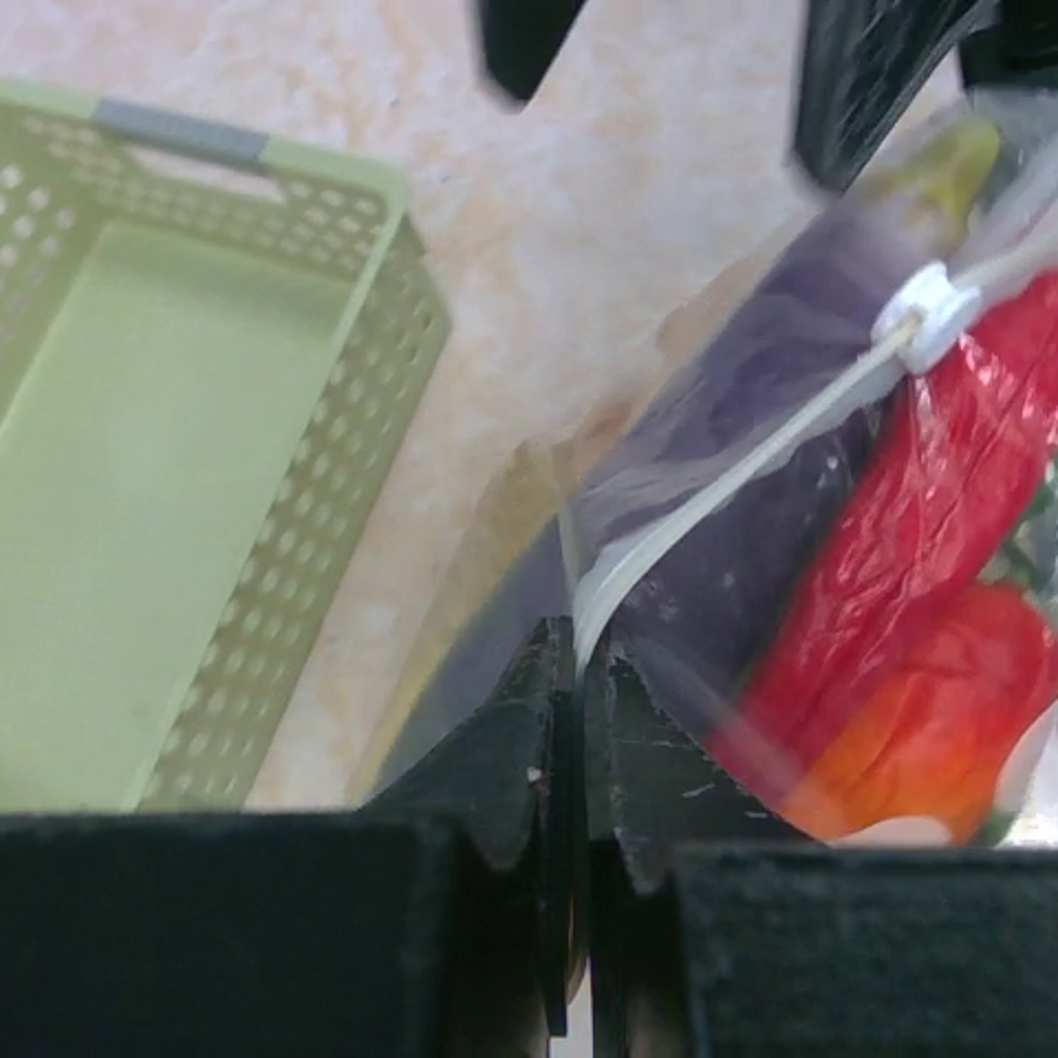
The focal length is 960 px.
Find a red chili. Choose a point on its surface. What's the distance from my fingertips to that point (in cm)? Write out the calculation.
Where the fingertips would meet: at (575, 653), depth ≈ 14.9 cm
Red chili: at (977, 417), depth ≈ 15.9 cm
Forward = object depth - fingertip depth = 15.9 - 14.9 = 1.0 cm
Right of the fingertips ≈ 6.8 cm
Down from the fingertips ≈ -3.8 cm
Distance = sqrt(forward^2 + right^2 + down^2) = sqrt(1.0^2 + 6.8^2 + (-3.8)^2) = 7.9 cm
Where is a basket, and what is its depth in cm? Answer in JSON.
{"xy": [18, 583], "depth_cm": 41.3}
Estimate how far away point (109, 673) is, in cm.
39.3
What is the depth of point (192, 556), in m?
0.401
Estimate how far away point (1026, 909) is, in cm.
3.2
